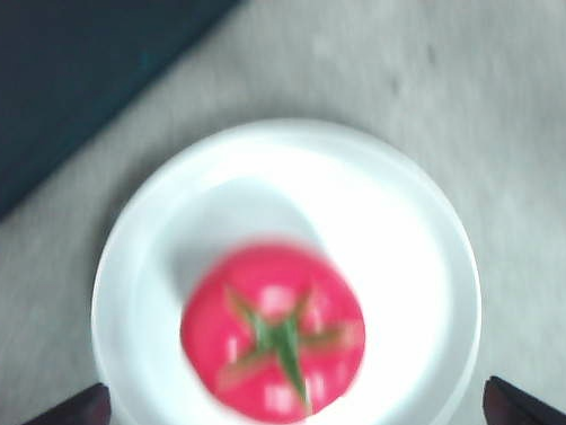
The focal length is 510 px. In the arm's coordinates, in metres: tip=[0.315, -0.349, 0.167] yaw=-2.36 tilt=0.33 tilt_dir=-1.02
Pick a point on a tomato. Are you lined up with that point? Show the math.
Tomato: at (274, 333)
Going straight down, the gripper lands at: (287, 342)
Offset right in the image ≈ -0.005 m
Offset up in the image ≈ 0.004 m
Image right, in the arm's axes = (cos(yaw), sin(yaw)) = (cos(-2.36), sin(-2.36)) = (-0.710, -0.704)
Image up, in the arm's axes = (-sin(yaw), cos(yaw)) = (0.704, -0.710)
Move = offset right * image right + offset up * image up = -0.005 * (-0.710, -0.704) + 0.004 * (0.704, -0.710) = (0.006, 0.001) m
New position = tip + move = (0.315, -0.349) + (0.006, 0.001) = (0.321, -0.348) m
Length of the move = sqrt(0.006^2 + 0.001^2) = 0.006 m
Lined up (within 0.02 m)? 0.006 < 0.02, so yes
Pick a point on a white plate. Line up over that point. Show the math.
White plate: at (321, 185)
Going straight down, the gripper lands at: (287, 342)
Offset right in the image ≈ 0.021 m
Offset up in the image ≈ 0.068 m
Image right, in the arm's axes = (cos(yaw), sin(yaw)) = (cos(-2.36), sin(-2.36)) = (-0.710, -0.704)
Image up, in the arm's axes = (-sin(yaw), cos(yaw)) = (0.704, -0.710)
Move = offset right * image right + offset up * image up = 0.021 * (-0.710, -0.704) + 0.068 * (0.704, -0.710) = (0.033, -0.063) m
New position = tip + move = (0.315, -0.349) + (0.033, -0.063) = (0.348, -0.412) m
Length of the move = sqrt(0.033^2 + (-0.063)^2) = 0.071 m
Lined up before the move (within 0.02 m)? 0.071 >= 0.02, so no
